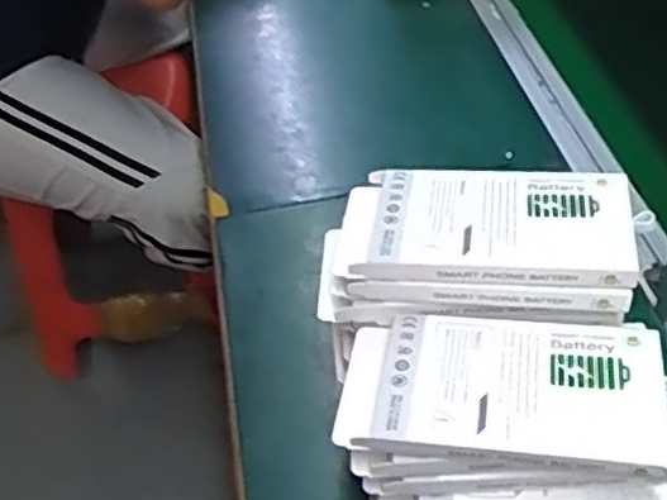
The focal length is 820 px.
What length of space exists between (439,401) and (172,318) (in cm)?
104.7

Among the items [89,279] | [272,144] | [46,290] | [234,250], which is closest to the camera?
[234,250]

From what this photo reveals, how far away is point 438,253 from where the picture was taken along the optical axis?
0.40 metres

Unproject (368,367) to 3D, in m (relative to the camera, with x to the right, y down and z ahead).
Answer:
(0.018, 0.058, 0.404)

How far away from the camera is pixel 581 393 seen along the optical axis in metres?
0.37

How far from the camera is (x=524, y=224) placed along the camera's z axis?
0.41 metres

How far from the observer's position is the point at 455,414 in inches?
14.67

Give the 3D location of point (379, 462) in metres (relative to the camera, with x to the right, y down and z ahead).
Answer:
(0.021, 0.099, 0.379)

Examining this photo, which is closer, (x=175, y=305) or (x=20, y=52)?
(x=20, y=52)

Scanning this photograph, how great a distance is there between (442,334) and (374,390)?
0.05 m

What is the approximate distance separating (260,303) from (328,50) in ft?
1.20

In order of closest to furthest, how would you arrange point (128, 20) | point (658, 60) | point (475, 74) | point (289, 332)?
1. point (289, 332)
2. point (475, 74)
3. point (658, 60)
4. point (128, 20)

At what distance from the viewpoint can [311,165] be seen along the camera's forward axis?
69.9cm

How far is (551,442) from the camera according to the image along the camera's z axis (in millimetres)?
355

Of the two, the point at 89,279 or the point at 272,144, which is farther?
the point at 89,279

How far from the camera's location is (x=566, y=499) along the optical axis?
1.249 feet

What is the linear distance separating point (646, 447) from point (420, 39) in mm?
592

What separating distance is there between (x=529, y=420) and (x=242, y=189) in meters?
0.37

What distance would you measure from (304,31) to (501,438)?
2.015 feet

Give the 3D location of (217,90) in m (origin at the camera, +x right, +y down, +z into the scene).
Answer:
(-0.107, -0.148, 0.771)

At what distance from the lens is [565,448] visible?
35.3 cm

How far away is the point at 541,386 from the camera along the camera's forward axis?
37.7 cm

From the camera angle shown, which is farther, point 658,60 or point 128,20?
point 128,20
